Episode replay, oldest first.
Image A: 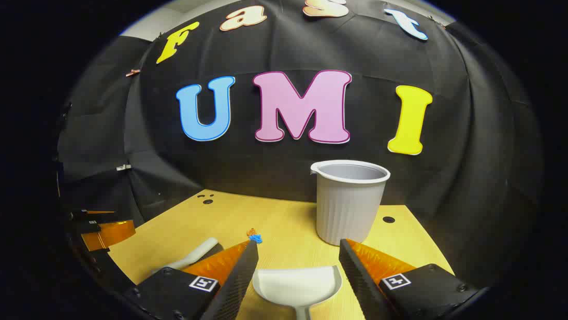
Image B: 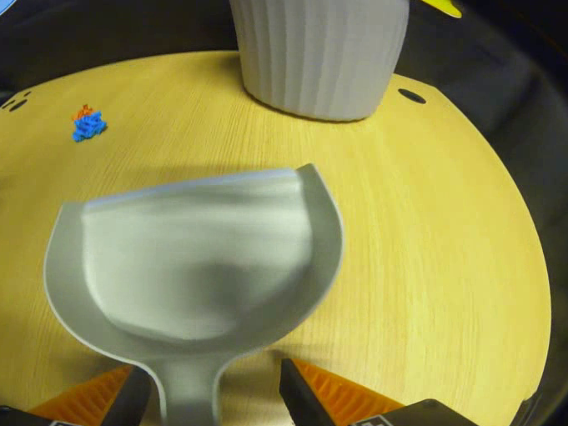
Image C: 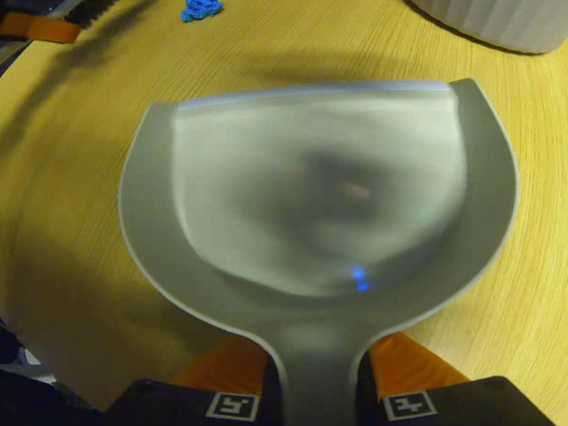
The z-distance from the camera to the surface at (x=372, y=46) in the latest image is 181 millimeters.
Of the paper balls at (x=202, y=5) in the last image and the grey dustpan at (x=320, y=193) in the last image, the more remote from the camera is the paper balls.
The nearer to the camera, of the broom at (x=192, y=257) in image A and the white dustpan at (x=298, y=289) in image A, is the white dustpan.
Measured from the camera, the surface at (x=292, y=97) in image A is 549 millimeters away.
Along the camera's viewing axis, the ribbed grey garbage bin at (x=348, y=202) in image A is 363 millimeters out.
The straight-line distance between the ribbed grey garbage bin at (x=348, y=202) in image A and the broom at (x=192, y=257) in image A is 424 millimeters.
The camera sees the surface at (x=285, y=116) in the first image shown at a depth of 580 millimeters.
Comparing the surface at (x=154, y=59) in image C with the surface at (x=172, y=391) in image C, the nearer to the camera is the surface at (x=172, y=391) in image C.
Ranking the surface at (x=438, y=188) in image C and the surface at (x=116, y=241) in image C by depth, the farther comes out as the surface at (x=116, y=241) in image C.
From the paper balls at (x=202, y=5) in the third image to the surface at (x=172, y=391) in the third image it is 323 millimeters.
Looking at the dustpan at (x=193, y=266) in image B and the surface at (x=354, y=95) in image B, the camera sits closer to the dustpan at (x=193, y=266) in image B.
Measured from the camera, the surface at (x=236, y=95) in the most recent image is 172 millimeters away.
